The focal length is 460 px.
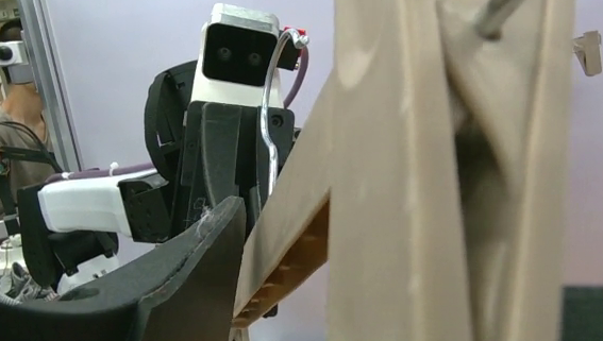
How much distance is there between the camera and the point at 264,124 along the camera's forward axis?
25.9cm

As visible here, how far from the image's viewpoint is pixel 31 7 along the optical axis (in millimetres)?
740

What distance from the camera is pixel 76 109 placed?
78.6 cm

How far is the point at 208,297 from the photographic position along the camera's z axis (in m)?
0.09

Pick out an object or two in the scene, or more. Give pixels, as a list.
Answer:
- clip [424,173]

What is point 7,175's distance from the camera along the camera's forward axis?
0.75 metres

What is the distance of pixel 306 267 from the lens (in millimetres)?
106

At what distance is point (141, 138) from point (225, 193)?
59.7cm

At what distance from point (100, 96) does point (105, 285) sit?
30.33 inches

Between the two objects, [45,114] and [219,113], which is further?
[45,114]

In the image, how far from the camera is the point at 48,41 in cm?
76.0

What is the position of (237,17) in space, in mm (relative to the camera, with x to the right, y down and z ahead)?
(-36, -87, 258)

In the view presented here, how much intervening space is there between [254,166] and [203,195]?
32 mm

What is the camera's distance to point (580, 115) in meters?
0.69

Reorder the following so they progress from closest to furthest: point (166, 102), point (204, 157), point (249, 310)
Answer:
point (249, 310)
point (204, 157)
point (166, 102)

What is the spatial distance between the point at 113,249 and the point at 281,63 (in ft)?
1.31

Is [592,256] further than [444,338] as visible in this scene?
Yes

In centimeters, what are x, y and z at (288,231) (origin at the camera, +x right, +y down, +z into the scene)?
(-0.3, 1.3, 10.0)
